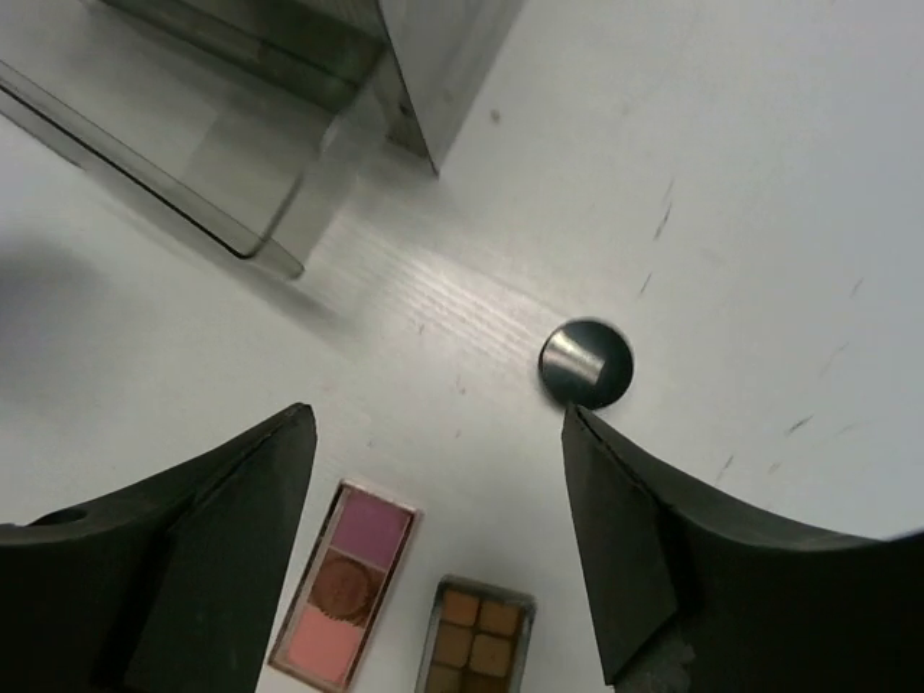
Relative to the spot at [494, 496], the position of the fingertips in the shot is higher.
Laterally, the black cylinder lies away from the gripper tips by 70 mm to the right.
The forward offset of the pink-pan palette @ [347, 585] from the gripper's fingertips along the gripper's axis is 12 mm.
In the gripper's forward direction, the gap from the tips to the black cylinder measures 101 mm.
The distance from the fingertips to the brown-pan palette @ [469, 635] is 192 mm.
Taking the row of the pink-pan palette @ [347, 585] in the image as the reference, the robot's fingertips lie above it.
